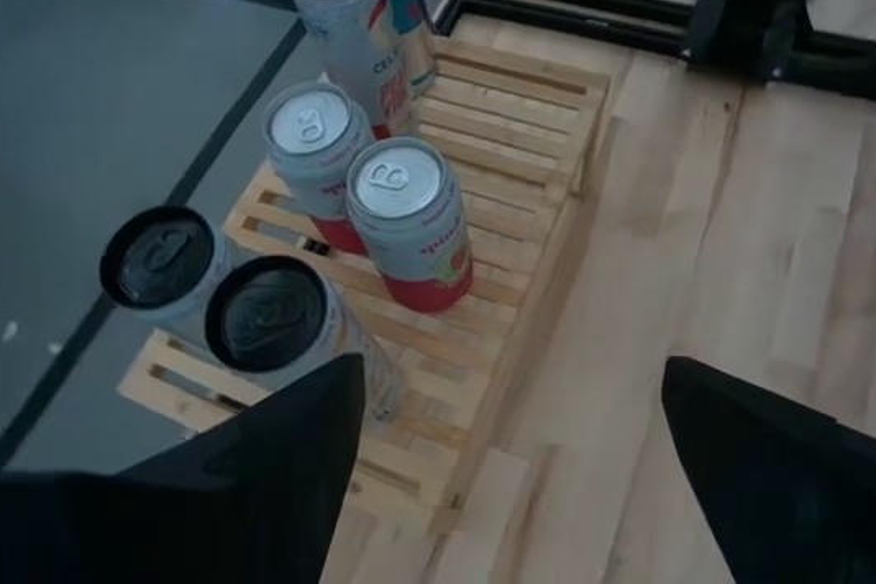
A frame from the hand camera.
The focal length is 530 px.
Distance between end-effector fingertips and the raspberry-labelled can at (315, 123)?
25.8cm.

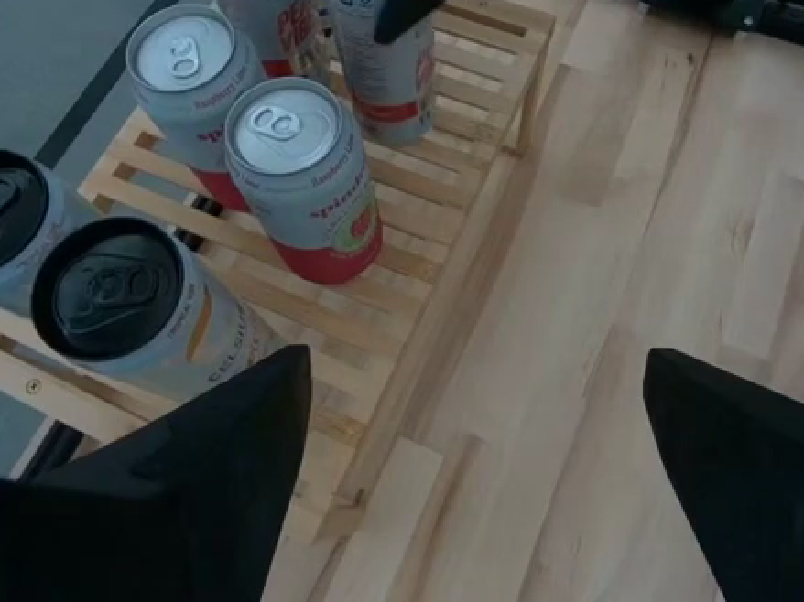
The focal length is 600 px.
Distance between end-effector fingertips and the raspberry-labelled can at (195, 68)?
24.7cm.

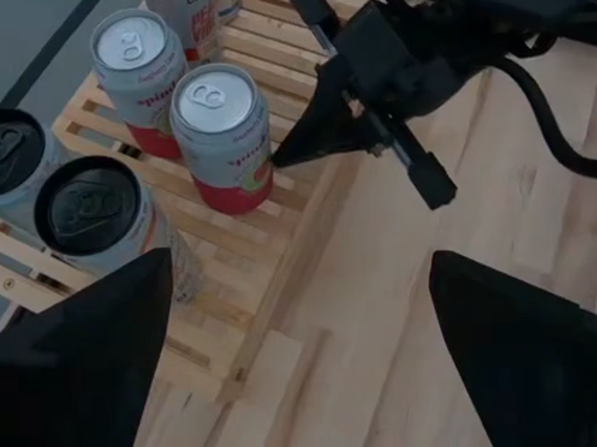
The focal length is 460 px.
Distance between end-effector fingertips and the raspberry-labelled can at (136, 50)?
25.6cm.

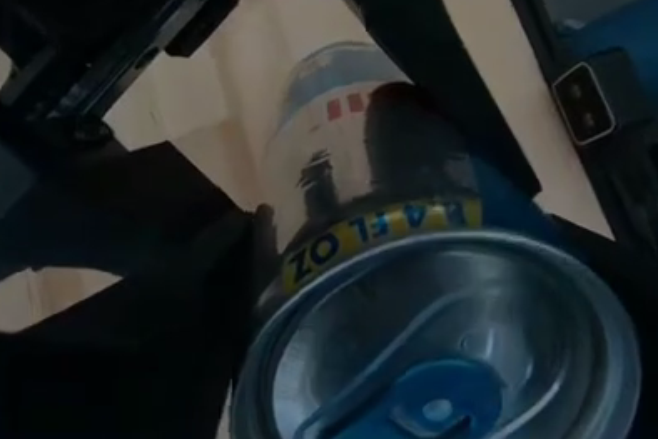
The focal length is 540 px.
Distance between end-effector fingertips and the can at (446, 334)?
3.0cm.

